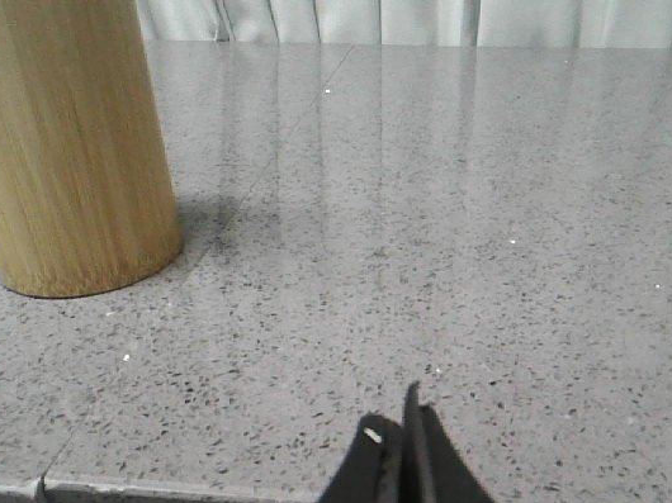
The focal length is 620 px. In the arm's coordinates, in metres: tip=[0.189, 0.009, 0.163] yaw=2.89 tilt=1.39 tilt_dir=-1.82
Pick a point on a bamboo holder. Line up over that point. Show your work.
Bamboo holder: at (80, 199)
Spot straight below the gripper: below the image
Error right in the image ≈ -0.125 m
Error up in the image ≈ 0.149 m
Image right, in the arm's axes = (cos(yaw), sin(yaw)) = (cos(2.89), sin(2.89)) = (-0.969, 0.249)
Image up, in the arm's axes = (-sin(yaw), cos(yaw)) = (-0.249, -0.969)
Move = error right · image right + error up · image up = -0.125 · (-0.969, 0.249) + 0.149 · (-0.249, -0.969) = (0.084, -0.176) m
New position = tip + move = (0.189, 0.009) + (0.084, -0.176) = (0.273, -0.167) m
Length of the move = √(0.084² + (-0.176)²) = 0.195 m
Lined up before moving (within 0.02 m)? 0.195 ≥ 0.02, so no
